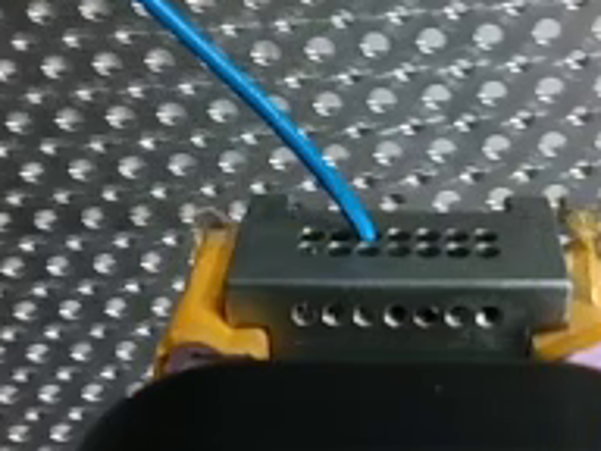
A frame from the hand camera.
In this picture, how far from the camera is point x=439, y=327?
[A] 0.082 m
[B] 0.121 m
B
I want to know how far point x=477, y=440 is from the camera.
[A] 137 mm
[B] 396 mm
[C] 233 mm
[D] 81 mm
D
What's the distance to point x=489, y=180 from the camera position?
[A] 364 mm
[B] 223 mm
A
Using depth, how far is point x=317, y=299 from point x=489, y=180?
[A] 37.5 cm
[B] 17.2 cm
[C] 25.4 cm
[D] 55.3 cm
C
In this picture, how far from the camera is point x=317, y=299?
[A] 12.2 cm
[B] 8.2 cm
A
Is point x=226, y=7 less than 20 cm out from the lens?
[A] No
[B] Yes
A
